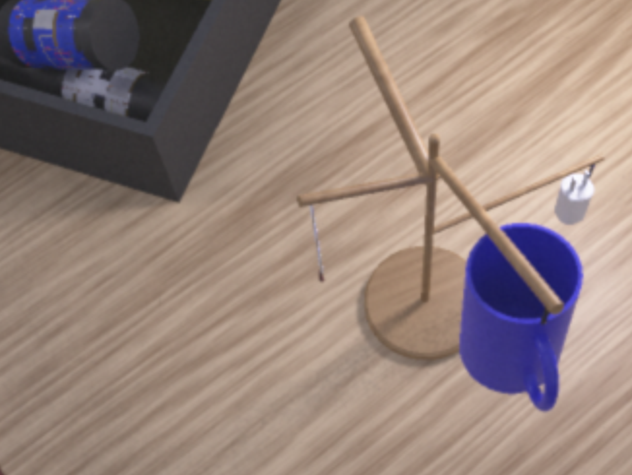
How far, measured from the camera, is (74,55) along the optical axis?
951 mm

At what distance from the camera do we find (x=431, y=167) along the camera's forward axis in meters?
0.716

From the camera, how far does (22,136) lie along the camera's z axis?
3.337 ft

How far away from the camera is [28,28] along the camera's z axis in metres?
0.967

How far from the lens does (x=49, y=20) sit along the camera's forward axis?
0.953 metres

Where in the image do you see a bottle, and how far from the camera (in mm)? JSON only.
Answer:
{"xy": [63, 31], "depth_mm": 944}

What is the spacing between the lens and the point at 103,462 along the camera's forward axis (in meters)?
0.888

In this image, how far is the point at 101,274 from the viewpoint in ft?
3.223

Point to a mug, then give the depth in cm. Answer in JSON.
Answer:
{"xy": [518, 342], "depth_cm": 63.2}

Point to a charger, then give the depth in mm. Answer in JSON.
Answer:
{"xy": [574, 198], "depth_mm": 855}
